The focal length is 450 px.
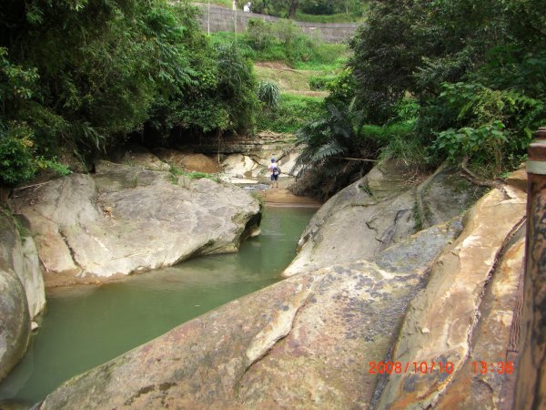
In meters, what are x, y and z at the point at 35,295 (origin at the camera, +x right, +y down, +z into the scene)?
(-2.91, 1.11, 5.50)

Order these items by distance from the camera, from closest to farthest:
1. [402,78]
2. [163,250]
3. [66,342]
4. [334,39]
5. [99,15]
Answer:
[66,342]
[99,15]
[163,250]
[402,78]
[334,39]

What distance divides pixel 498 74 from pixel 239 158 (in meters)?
15.7

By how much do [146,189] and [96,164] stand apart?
1634 millimetres

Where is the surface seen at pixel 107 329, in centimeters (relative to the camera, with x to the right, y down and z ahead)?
(-198, 149, 536)

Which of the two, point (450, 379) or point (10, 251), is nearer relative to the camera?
point (450, 379)

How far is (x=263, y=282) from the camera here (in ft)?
23.4

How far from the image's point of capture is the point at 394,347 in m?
2.35

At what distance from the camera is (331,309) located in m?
2.81

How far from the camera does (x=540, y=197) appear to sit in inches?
35.5

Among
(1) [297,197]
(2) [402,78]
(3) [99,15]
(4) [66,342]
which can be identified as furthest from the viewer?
(1) [297,197]

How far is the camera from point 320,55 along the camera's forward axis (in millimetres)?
35312

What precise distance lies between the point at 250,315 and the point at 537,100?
4.85m

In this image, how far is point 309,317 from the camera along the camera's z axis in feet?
9.07

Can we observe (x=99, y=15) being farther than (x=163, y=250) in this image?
No

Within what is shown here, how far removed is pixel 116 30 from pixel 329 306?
20.2 ft

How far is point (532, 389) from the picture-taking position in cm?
81

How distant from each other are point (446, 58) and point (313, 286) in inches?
302

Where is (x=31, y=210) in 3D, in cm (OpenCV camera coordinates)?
(-390, 8, 723)

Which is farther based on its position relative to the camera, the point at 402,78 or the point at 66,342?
the point at 402,78

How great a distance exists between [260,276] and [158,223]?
2.27m

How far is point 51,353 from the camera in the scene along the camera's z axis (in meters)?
4.73

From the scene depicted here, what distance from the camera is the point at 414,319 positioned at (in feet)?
7.71
